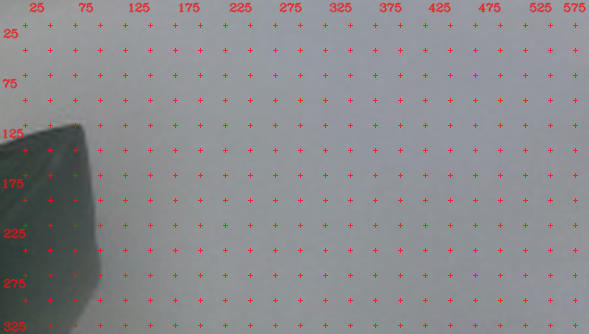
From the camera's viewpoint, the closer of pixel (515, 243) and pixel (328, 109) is pixel (515, 243).
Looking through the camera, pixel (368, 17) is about 0.342m away.
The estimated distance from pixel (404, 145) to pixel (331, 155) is 0.026m.
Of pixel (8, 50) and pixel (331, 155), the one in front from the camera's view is pixel (331, 155).
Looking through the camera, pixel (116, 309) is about 0.204m away.
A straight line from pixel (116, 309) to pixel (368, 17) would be 0.197m long.
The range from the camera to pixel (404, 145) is 0.253m.
